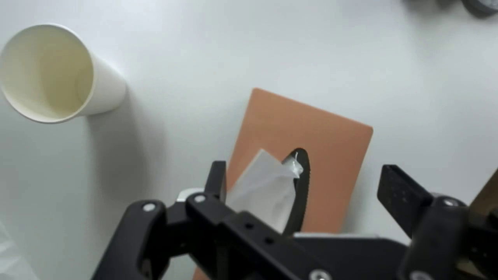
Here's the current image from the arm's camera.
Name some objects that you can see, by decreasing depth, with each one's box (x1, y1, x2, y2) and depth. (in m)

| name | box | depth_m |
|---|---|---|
| white paper cup | [0, 24, 126, 123] | 0.301 |
| black round object | [282, 148, 310, 236] | 0.256 |
| brown cardboard box | [227, 89, 373, 233] | 0.255 |

